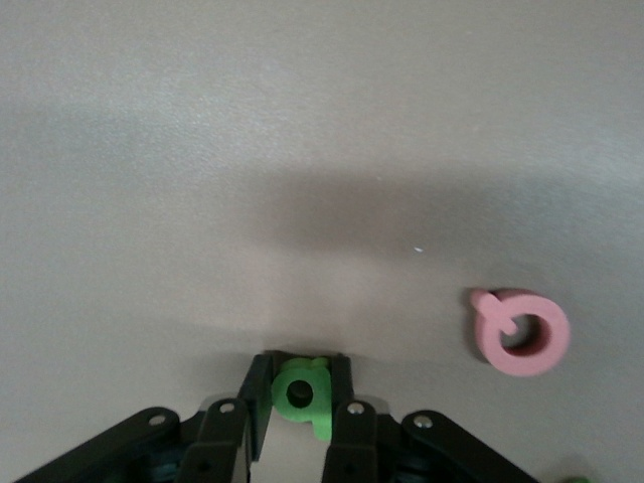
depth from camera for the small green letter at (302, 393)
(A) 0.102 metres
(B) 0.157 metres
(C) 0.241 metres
(B)
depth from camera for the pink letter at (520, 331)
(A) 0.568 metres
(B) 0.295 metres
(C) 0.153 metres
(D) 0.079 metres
(C)
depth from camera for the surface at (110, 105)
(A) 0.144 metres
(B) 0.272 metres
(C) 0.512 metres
(A)
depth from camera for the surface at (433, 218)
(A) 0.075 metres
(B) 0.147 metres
(B)
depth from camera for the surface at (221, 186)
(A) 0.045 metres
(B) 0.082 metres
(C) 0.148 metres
(C)
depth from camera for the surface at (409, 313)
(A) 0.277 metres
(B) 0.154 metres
(B)
